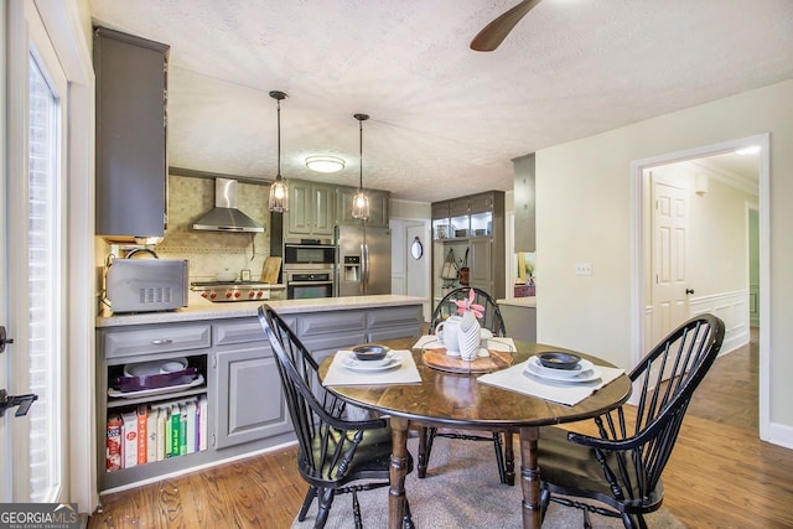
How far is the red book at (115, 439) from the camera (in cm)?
186.4
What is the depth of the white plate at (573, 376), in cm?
135.1
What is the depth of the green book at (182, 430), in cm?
203.9
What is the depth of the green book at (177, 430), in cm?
202.1
